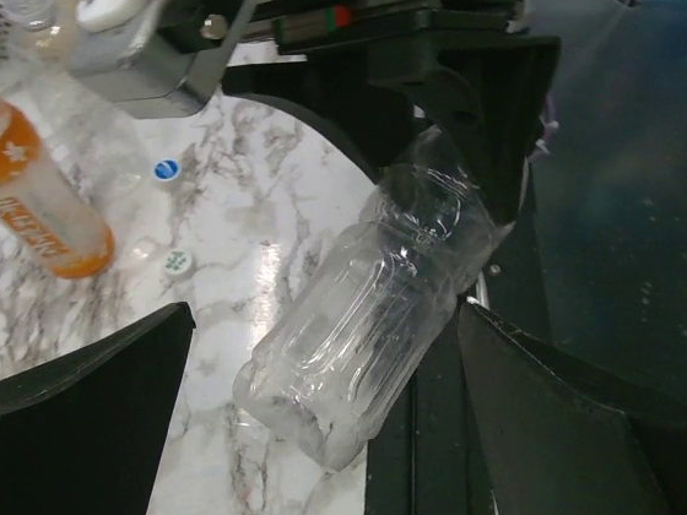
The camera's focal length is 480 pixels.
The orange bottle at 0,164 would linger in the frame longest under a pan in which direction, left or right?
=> Left
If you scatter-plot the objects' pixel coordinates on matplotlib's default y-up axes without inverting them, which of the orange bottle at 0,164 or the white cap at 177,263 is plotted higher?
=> The white cap
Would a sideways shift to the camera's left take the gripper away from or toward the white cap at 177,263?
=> Toward
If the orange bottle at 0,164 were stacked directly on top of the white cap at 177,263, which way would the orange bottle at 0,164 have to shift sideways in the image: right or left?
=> Right
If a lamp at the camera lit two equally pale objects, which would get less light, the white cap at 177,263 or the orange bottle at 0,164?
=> The white cap
